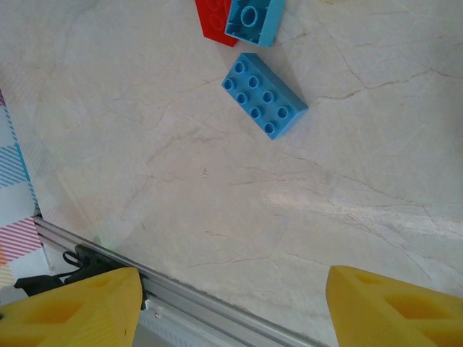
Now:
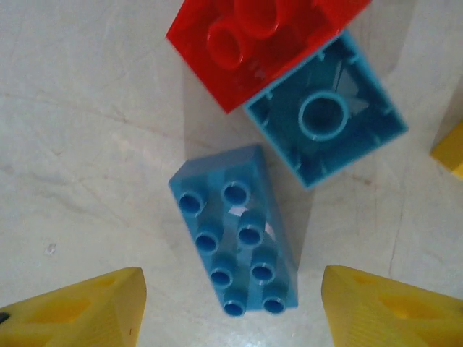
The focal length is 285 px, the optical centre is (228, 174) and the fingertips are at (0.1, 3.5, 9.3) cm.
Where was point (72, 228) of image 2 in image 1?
[209, 153]
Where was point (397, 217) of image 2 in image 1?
[330, 39]
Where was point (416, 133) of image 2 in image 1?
out of view
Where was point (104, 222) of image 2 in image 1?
[219, 140]
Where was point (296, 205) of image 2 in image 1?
[284, 69]
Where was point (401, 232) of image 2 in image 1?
[338, 45]
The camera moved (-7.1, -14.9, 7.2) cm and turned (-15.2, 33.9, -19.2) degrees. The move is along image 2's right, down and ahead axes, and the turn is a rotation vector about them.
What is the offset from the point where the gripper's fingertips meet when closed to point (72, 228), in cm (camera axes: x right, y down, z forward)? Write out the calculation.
Same point in image 1: (209, 153)
Lens distortion: small
With the camera's turn undone = (209, 153) rotated by (15.2, -33.9, 19.2) degrees = (29, 14)
Disparity in y = 14 - 228 = -214 px
Pixels from centre = 14 - 174 = -160 px
Depth = (focal length * move down - pixels from centre * move ahead) / disparity = (285 * (-14.9) - (-160) * 7.2) / (-214) = (-4246.5 - (-1152)) / (-214) = -3094.5 / (-214) = 14.5 cm
Right of the camera = (x - centre x) * depth / focal length = (72 - 228) * 14.5 / 285 = -7.9 cm
Down from the camera = (y - centre y) * depth / focal length = (228 - 174) * 14.5 / 285 = 2.7 cm
From the fingertips = (right, down, depth) - fingertips = (-7.9, 2.7, 14.5) - (0.1, 3.5, 9.3) = (-8.0, -0.8, 5.2) cm
Between the fingers? no
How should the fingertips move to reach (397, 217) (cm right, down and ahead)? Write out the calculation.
Same point in image 1: (330, 39)
Lens distortion: small
With the camera's turn undone = (330, 39) rotated by (15.2, -33.9, 19.2) degrees = (216, -35)
Disparity in y = -35 - 217 = -252 px
Pixels from centre = -35 - 174 = -209 px
Depth = (focal length * move down - pixels from centre * move ahead) / disparity = (285 * (-14.9) - (-209) * 7.2) / (-252) = (-4246.5 - (-1504.8)) / (-252) = -2741.7 / (-252) = 10.9 cm
Right of the camera = (x - centre x) * depth / focal length = (397 - 228) * 10.9 / 285 = 6.5 cm
Down from the camera = (y - centre y) * depth / focal length = (217 - 174) * 10.9 / 285 = 1.6 cm
From the fingertips = (right, down, depth) - fingertips = (6.5, 1.6, 10.9) - (0.1, 3.5, 9.3) = (6.4, -1.9, 1.6) cm
Between the fingers? no
